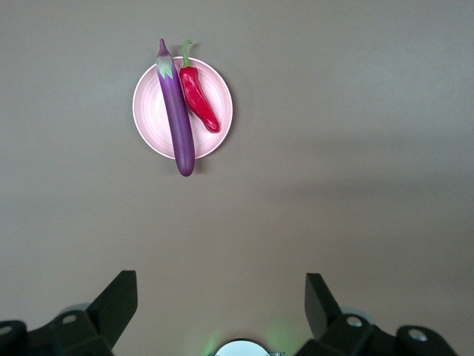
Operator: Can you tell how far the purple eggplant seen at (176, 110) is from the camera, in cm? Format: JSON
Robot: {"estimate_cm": 53.1}
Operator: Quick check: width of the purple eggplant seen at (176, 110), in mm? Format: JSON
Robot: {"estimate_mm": 36}
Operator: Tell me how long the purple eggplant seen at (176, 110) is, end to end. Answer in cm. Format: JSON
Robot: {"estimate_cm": 25.2}
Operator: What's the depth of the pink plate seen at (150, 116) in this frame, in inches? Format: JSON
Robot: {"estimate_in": 22.9}
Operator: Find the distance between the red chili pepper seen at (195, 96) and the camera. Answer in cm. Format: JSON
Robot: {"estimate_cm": 53.4}
